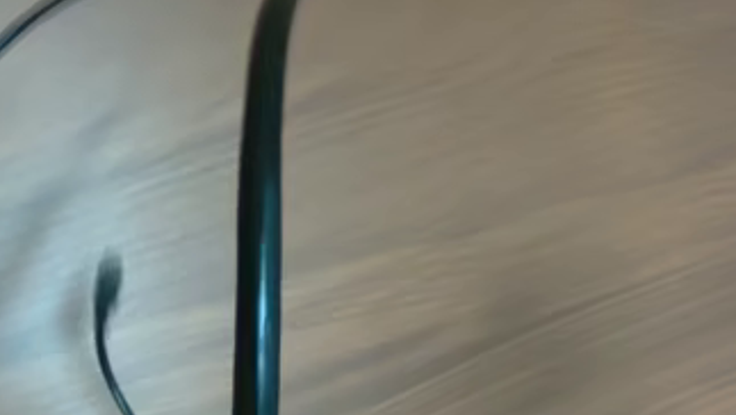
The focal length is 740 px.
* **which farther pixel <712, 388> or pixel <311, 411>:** Pixel <712, 388>
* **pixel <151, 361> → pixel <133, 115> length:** 15 centimeters
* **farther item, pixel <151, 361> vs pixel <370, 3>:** Pixel <370, 3>
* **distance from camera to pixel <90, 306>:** 40 centimeters
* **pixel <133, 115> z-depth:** 43 centimeters
